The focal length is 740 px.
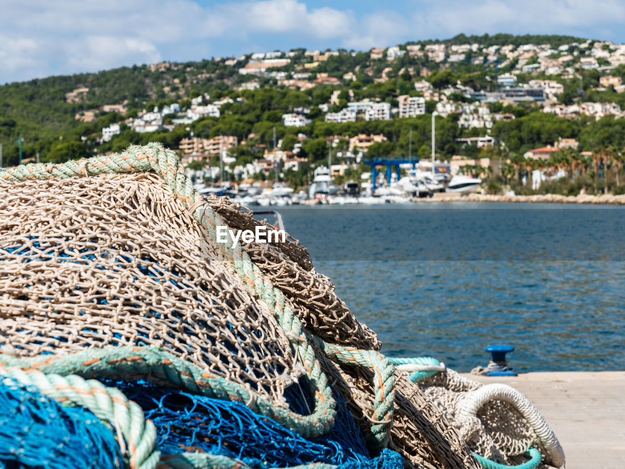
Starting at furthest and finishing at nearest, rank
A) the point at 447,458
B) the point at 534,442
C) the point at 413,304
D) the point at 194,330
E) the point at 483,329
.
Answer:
1. the point at 413,304
2. the point at 483,329
3. the point at 534,442
4. the point at 447,458
5. the point at 194,330

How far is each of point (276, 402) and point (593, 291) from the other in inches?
943

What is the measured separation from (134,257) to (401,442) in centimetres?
114

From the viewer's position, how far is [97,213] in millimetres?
1854

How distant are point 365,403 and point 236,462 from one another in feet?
2.60

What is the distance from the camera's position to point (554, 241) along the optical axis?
4741 cm

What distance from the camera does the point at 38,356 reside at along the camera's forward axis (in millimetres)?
1374

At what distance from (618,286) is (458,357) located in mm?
14385

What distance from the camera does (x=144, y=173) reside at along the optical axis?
2.19 m

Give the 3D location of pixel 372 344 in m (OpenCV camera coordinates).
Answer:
(0.21, 0.38, 2.53)

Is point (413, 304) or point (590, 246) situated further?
point (590, 246)

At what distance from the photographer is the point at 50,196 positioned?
6.52 ft

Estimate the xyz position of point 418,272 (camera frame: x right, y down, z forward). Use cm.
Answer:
(428, 156, 2986)

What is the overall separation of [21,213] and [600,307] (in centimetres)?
2019

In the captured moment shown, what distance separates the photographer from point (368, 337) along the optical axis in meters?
2.53

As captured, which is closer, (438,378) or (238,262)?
(238,262)

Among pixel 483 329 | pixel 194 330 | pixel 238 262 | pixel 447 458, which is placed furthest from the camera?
pixel 483 329

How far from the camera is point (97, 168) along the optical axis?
87.4 inches

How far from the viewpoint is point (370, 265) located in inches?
1295

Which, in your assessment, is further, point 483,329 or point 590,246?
point 590,246

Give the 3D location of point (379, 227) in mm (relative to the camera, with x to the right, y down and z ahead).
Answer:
(5877, -581, 65063)

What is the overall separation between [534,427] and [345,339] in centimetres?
222

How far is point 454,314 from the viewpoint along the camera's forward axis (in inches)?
736
